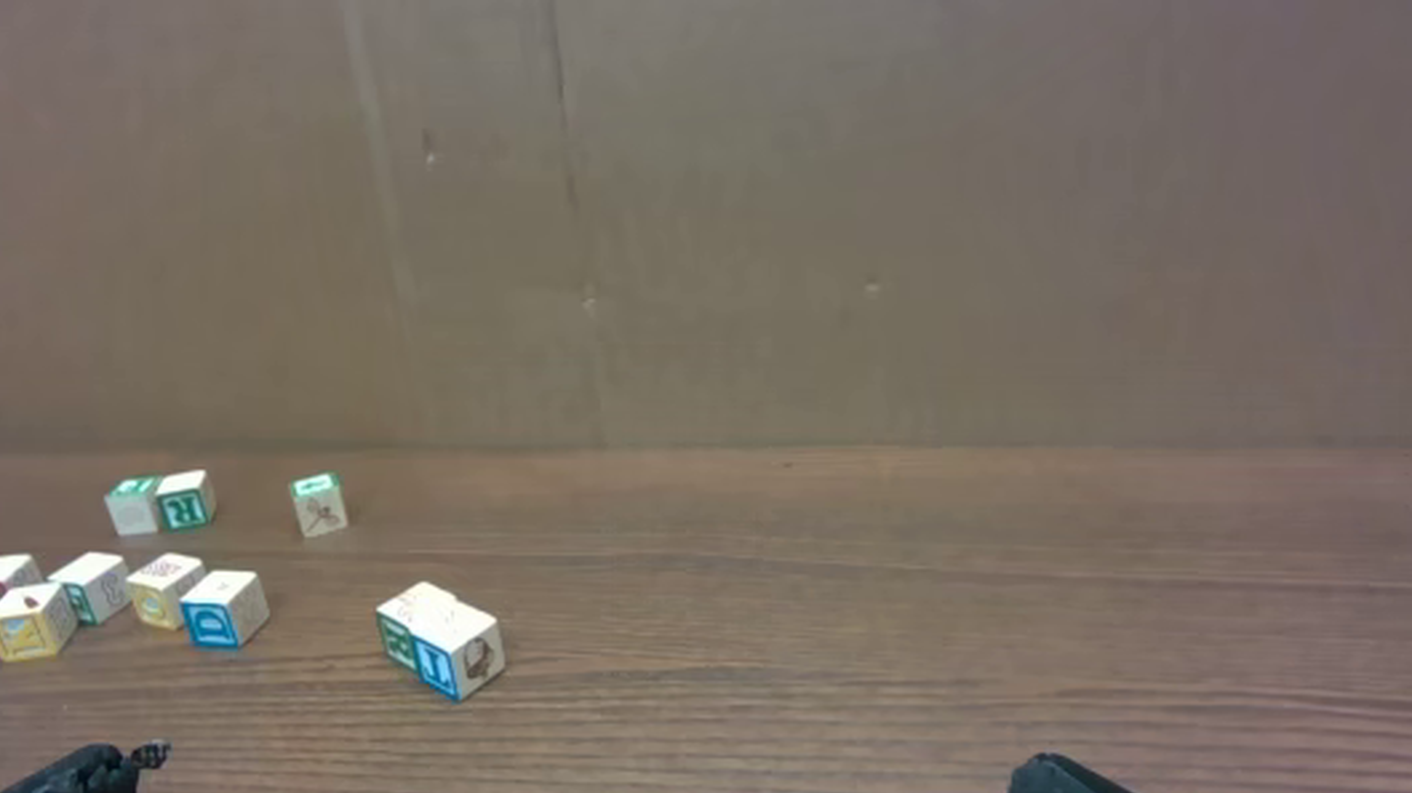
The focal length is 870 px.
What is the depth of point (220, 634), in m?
0.464
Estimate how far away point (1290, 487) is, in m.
0.494
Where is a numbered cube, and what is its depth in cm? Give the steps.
Position in the image: (33, 623)
Edges: (26, 589), (37, 657)
Size in pixels = √((37 - 26)² + (657 - 589)²) = 69 px
Real size ≈ 3.9 cm
Depth = focal length × real size / size in pixels = 870 × 3.9 / 69 = 49.2 cm
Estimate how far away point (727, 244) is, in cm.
57.9
